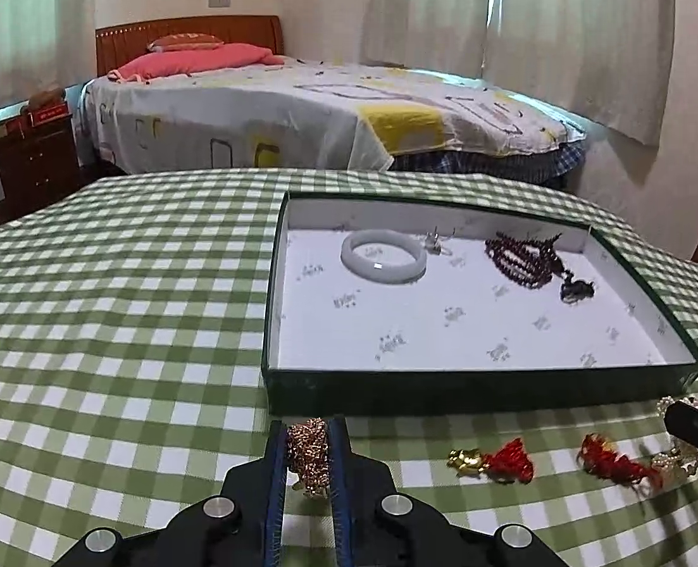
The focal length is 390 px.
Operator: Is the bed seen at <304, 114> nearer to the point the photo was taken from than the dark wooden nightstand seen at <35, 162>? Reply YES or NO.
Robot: YES
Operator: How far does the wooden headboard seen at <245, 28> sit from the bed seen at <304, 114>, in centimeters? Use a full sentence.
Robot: Taking depth into account, the bed seen at <304, 114> and the wooden headboard seen at <245, 28> are 232.7 centimeters apart.
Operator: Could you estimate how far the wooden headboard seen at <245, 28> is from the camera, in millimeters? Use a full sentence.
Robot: The wooden headboard seen at <245, 28> appears at a camera distance of 2268 millimeters.
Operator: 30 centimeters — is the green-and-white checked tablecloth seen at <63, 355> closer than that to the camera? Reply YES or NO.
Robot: YES
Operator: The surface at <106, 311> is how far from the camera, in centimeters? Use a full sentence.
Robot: Along the camera's viewing axis, the surface at <106, 311> is 23.5 centimeters out.
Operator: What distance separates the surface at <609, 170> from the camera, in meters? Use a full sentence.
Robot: From the viewpoint of this photo, the surface at <609, 170> is 1.445 meters away.
